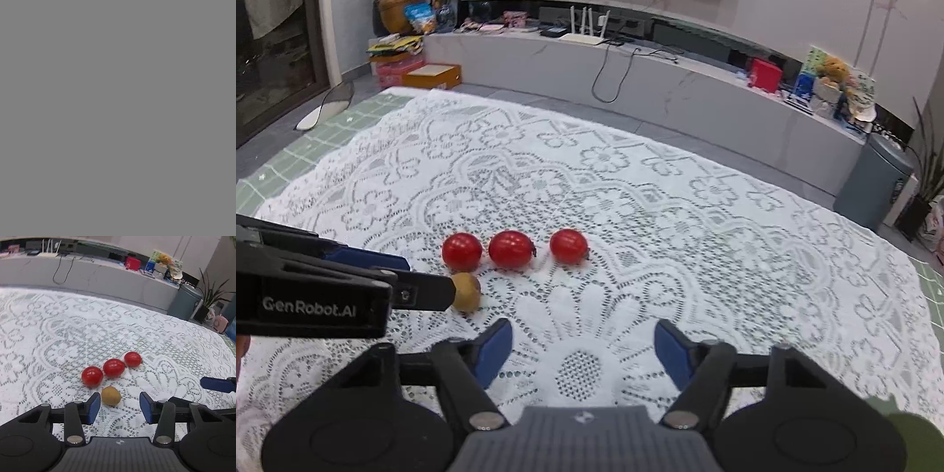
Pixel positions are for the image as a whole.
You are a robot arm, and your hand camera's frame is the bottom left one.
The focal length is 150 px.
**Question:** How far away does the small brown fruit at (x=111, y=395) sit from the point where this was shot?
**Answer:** 20.2 centimetres

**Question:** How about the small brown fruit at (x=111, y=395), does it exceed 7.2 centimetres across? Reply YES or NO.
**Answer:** NO

